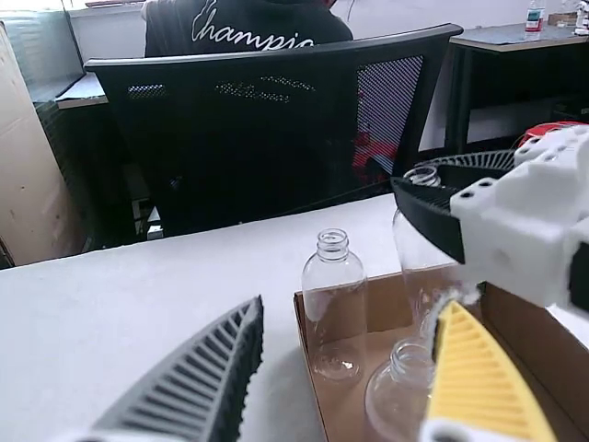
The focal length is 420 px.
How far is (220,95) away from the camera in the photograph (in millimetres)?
615
